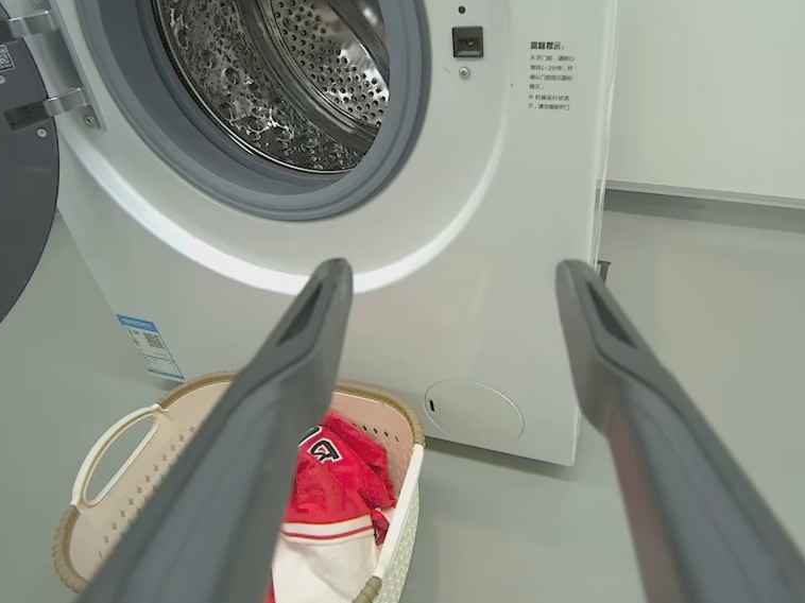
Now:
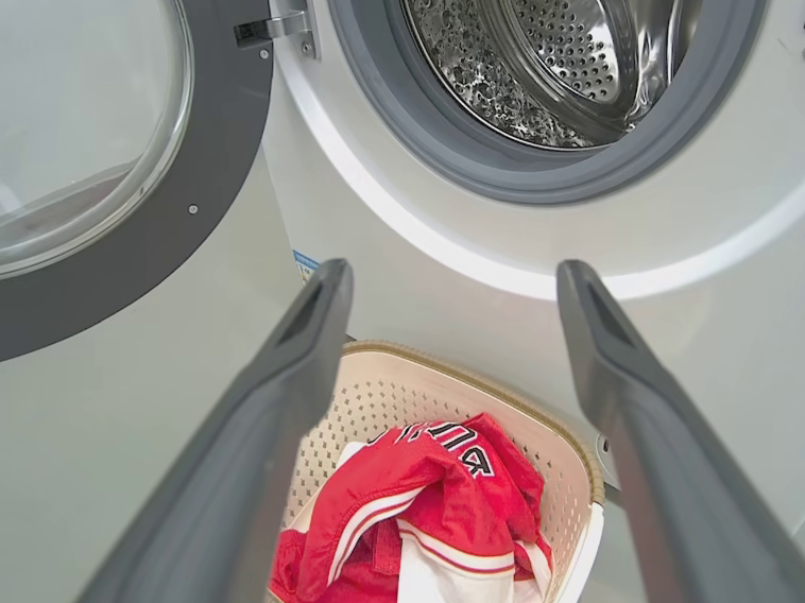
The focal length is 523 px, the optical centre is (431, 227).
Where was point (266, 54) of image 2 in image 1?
[44, 132]
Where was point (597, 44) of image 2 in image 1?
[371, 80]
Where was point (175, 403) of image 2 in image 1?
[17, 501]
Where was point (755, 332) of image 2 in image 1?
[492, 277]
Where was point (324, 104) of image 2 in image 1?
[116, 167]
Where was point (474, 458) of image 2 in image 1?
[322, 449]
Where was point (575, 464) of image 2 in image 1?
[402, 423]
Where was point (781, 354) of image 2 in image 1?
[513, 288]
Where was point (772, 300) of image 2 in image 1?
[494, 250]
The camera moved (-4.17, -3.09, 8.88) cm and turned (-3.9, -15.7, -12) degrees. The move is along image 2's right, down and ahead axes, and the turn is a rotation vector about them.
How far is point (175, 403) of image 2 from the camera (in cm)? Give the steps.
In image 1: (17, 501)
Lens distortion: too large to triangulate
Depth: about 64.7 cm
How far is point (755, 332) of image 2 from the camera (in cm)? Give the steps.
In image 1: (492, 277)
Lens distortion: small
Corrected for the turn = (492, 277) rotated by (3.9, 15.7, 12) degrees = (635, 272)
Disparity in x = 635 - 755 = -120 px
Pixels from centre = 635 - 431 = 204 px
Depth = (focal length * move right - pixels from centre * move ahead) / disparity = (523 * (-4.17) - 204 * 8.88) / (-120) = (-2180.91 - 1811.52) / (-120) = -3992.43 / (-120) = 33.3 cm
